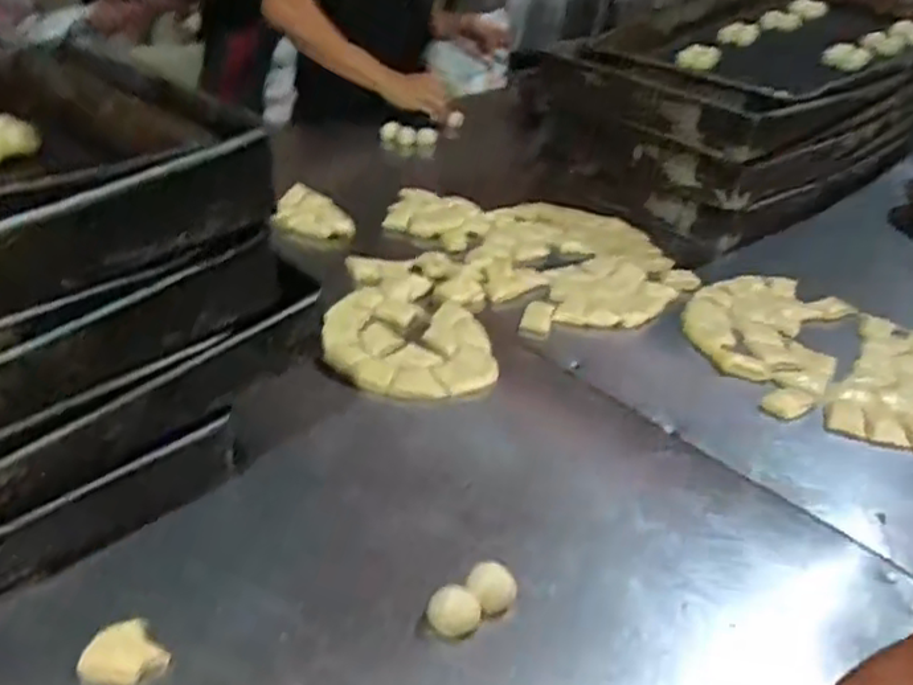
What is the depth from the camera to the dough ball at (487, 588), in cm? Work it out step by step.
Edge pixels: (478, 562), (508, 609)
Actual size across the view: about 4.1 cm
Size in the image = sqrt((508 - 478)^2 + (609 - 562)^2) = 56 px
Focal length: about 790 px
Depth = focal length * actual size / size in the image = 790 * 4.1 / 56 = 57.8 cm
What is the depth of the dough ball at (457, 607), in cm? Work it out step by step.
Edge pixels: (425, 613), (481, 613)
Actual size across the view: about 4.1 cm
Size in the image = 481 - 425 = 56 px
Depth = focal length * actual size / size in the image = 790 * 4.1 / 56 = 57.8 cm
